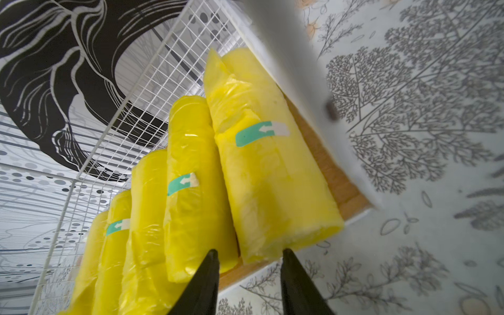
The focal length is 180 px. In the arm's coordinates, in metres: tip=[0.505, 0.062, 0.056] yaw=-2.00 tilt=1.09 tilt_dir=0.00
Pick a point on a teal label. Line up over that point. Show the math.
Teal label: at (263, 129)
Going straight down, the gripper lands at: (282, 257)
Offset right in the image ≈ 0.026 m (measured parallel to the ground, though from here the point appears left of the landing spot)
Offset up in the image ≈ 0.053 m
Image right, in the arm's axes = (cos(yaw), sin(yaw)) = (cos(-2.00), sin(-2.00)) = (-0.416, -0.909)
Image up, in the arm's axes = (-sin(yaw), cos(yaw)) = (0.909, -0.416)
Move = offset right * image right + offset up * image up = 0.026 * (-0.416, -0.909) + 0.053 * (0.909, -0.416) = (0.037, -0.046) m
Target = tip + move = (0.505, 0.062) + (0.037, -0.046) = (0.542, 0.016) m
Distance to move = sqrt(0.037^2 + (-0.046)^2) = 0.059 m
Lined up before moving (within 0.02 m)? 0.059 >= 0.02, so no
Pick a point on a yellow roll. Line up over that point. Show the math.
Yellow roll: at (284, 209)
Going straight down, the gripper lands at: (282, 257)
Offset right in the image ≈ 0.032 m
Offset up in the image ≈ 0.017 m
Image right, in the arm's axes = (cos(yaw), sin(yaw)) = (cos(-2.00), sin(-2.00)) = (-0.416, -0.909)
Image up, in the arm's axes = (-sin(yaw), cos(yaw)) = (0.909, -0.416)
Move = offset right * image right + offset up * image up = 0.032 * (-0.416, -0.909) + 0.017 * (0.909, -0.416) = (0.002, -0.036) m
Target = tip + move = (0.505, 0.062) + (0.002, -0.036) = (0.507, 0.026) m
Distance to move = sqrt(0.002^2 + (-0.036)^2) = 0.036 m
Lined up before moving (within 0.02 m)? 0.036 >= 0.02, so no
